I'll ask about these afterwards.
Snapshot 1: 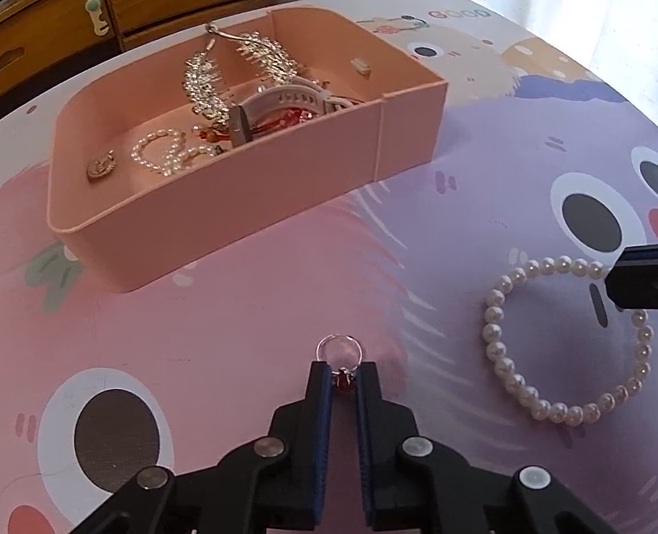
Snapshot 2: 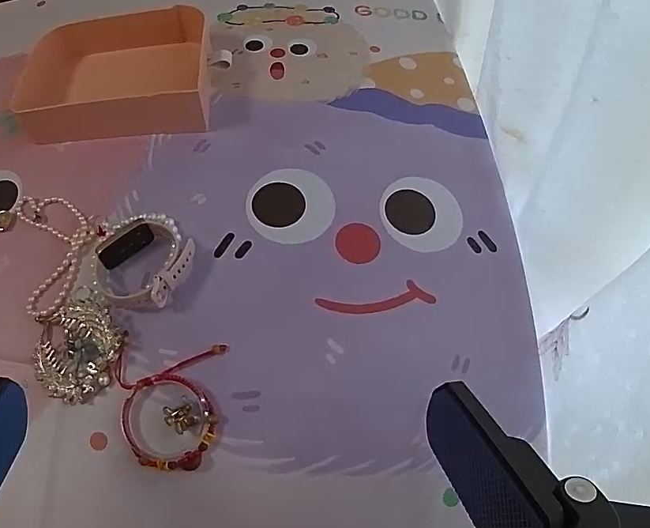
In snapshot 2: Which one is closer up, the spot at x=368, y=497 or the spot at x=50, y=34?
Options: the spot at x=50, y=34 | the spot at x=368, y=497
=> the spot at x=368, y=497
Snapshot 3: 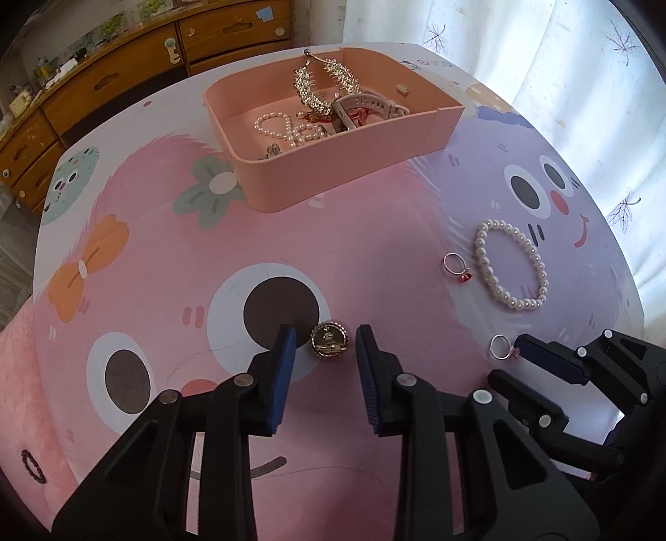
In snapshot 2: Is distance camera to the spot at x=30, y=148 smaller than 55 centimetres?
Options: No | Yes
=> Yes
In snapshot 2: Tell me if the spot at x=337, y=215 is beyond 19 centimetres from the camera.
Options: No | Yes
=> Yes
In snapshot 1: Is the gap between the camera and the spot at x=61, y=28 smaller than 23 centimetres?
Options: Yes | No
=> No
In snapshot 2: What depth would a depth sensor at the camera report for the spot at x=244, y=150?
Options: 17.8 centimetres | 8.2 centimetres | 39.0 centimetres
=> 39.0 centimetres
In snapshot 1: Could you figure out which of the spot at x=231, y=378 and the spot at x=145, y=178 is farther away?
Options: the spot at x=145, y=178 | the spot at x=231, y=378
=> the spot at x=145, y=178
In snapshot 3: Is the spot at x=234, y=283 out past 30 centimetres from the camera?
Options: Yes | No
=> No
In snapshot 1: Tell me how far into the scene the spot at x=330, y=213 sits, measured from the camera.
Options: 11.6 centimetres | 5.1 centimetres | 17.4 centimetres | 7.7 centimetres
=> 17.4 centimetres
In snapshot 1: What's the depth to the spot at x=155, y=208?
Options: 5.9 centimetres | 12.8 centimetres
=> 12.8 centimetres
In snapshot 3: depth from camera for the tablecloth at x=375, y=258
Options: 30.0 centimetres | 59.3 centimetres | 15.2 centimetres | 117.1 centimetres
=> 15.2 centimetres
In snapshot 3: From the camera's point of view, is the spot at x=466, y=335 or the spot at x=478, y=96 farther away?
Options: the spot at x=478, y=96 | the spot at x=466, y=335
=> the spot at x=478, y=96
